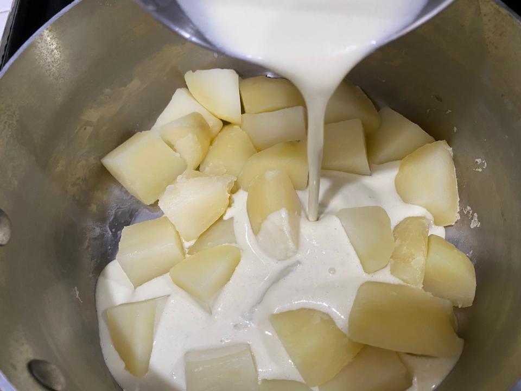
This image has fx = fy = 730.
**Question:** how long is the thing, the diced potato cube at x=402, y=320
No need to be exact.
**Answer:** 2 in end to end.

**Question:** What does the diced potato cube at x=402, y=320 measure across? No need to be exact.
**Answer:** roughly 1 in

